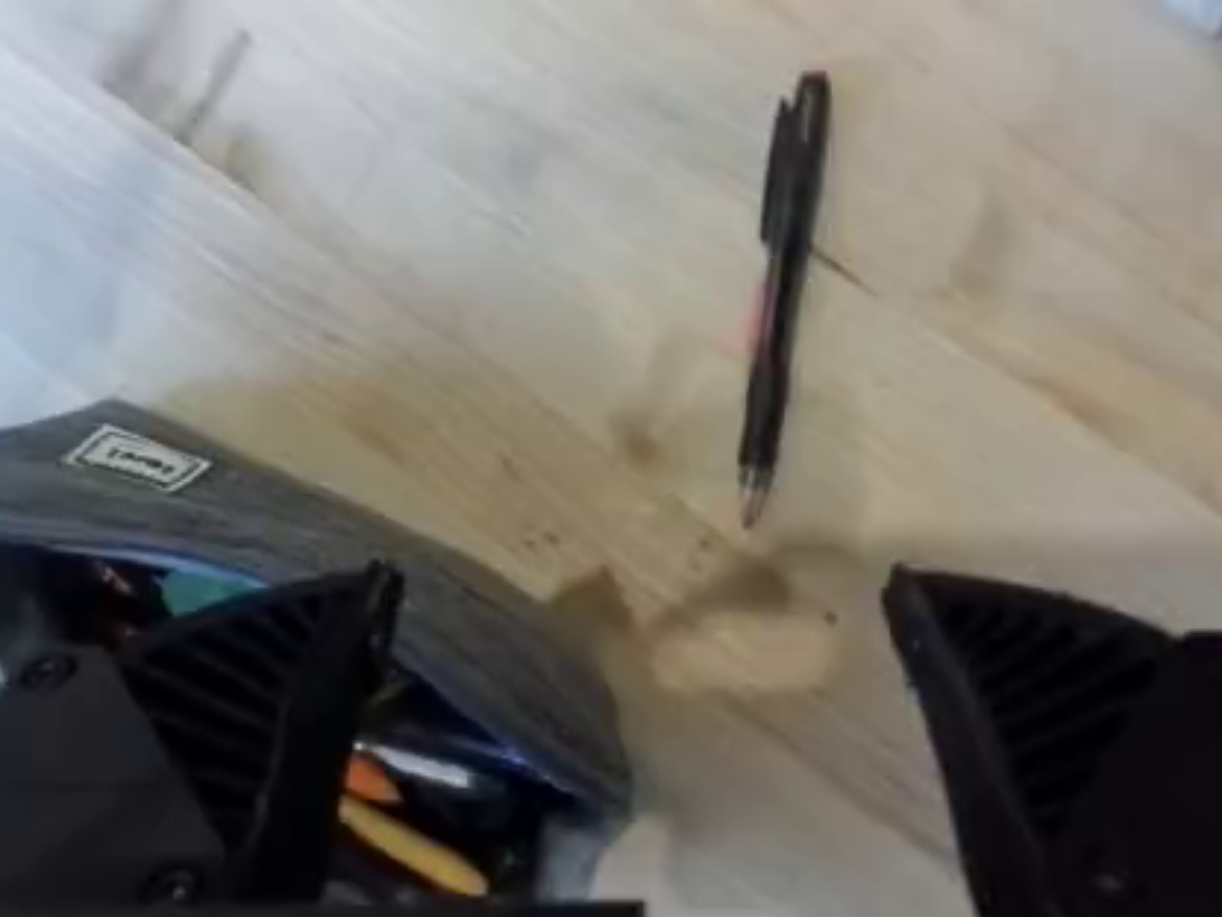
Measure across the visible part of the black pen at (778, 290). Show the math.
Physical size ≈ 14.6 cm
Opposite edges: (747, 527), (807, 76)
Apparent size = √((807 - 747)² + (527 - 76)²) = 455 px
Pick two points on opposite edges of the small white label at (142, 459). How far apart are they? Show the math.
Physical size ≈ 3.7 cm
Opposite edges: (82, 442), (198, 475)
Apparent size = √((198 - 82)² + (475 - 442)²) = 121 px
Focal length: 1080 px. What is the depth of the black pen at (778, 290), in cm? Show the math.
Distance from the camera = focal length × physical size / apparent size = 1080 × 14.6 / 455 = 34.7 cm
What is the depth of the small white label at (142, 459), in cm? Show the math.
Distance from the camera = focal length × physical size / apparent size = 1080 × 3.7 / 121 = 33.0 cm
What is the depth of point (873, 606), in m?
0.34
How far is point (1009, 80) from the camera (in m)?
0.34
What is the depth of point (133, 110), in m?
0.38
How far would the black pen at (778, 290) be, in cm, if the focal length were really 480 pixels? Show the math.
Distance from the camera = focal length × physical size / apparent size = 480 × 14.6 / 455 = 15.4 cm
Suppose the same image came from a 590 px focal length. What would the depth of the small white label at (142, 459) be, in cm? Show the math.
Distance from the camera = focal length × physical size / apparent size = 590 × 3.7 / 121 = 18.0 cm
